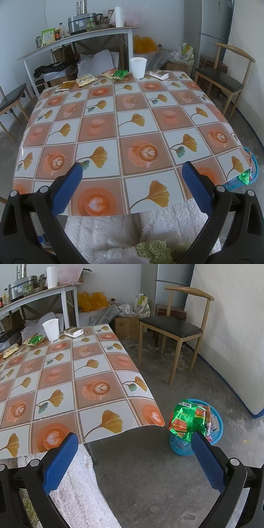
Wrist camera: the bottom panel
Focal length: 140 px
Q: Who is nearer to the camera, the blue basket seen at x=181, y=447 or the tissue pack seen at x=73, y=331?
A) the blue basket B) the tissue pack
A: B) the tissue pack
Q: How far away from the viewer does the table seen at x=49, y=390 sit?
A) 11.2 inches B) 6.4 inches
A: A) 11.2 inches
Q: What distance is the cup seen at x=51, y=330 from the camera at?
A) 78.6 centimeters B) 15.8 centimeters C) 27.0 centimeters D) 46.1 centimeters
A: D) 46.1 centimeters
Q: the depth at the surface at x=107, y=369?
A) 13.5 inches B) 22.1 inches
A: A) 13.5 inches
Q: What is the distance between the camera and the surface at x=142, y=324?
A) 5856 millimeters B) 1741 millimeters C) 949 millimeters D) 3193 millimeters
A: C) 949 millimeters
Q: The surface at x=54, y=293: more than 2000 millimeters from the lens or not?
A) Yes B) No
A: B) No
